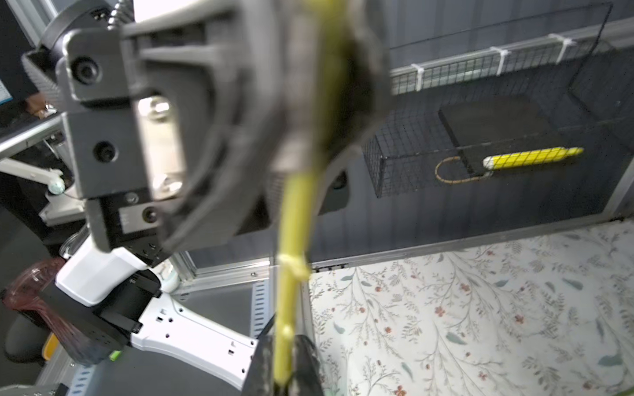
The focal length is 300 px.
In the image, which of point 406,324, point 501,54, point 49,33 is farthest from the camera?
point 406,324

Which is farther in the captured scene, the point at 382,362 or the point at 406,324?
the point at 406,324

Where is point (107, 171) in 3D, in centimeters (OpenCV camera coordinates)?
(-7.3, -0.9, 9.5)

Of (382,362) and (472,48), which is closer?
(472,48)

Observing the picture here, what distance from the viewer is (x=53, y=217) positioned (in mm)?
921

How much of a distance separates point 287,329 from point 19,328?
1.50 metres

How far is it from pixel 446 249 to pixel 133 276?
0.62 m

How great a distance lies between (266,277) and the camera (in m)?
0.70

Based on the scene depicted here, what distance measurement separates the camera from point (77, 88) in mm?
80

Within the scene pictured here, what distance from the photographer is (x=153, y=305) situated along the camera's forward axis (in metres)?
0.38

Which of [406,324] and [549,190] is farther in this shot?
[549,190]

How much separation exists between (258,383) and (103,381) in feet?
2.30

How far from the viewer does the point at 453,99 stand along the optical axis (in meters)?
0.53

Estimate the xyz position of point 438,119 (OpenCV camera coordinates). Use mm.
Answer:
(209, -131, 546)

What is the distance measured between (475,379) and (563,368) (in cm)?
13.1

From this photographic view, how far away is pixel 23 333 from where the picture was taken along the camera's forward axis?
3.218ft

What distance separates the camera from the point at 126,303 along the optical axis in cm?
35.9

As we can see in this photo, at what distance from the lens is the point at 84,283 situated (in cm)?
30.7

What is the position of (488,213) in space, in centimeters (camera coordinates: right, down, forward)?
(38.7, 3.1, 73.5)

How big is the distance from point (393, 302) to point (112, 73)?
62.5 cm

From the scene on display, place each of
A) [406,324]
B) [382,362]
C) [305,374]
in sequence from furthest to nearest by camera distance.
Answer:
1. [406,324]
2. [382,362]
3. [305,374]

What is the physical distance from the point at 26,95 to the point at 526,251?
1031 millimetres

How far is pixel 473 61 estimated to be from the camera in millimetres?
488
